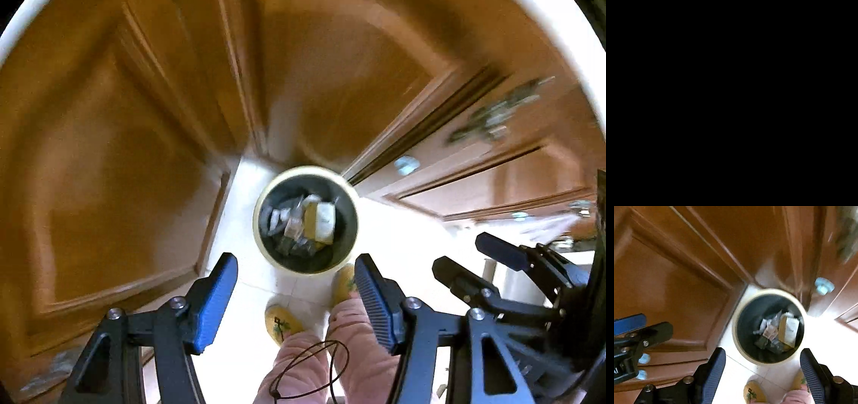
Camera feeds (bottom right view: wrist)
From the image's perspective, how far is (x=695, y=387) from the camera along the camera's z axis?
0.070 meters

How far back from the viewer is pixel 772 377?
0.589 metres

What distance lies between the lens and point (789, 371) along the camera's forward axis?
1.855ft

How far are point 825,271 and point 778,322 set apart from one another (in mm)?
340

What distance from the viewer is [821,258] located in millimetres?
216

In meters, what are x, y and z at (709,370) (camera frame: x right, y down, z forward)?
(-0.018, 0.040, 0.085)

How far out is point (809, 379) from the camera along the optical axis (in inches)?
3.12

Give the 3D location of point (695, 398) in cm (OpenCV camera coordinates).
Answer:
(-2.3, 4.7, 6.3)

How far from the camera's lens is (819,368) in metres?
0.075

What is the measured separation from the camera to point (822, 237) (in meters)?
0.173

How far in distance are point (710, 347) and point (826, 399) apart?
649 millimetres

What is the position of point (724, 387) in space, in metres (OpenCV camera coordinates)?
(-0.072, 0.414, 0.668)

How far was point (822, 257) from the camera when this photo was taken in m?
0.212

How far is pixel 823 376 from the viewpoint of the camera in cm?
6.7
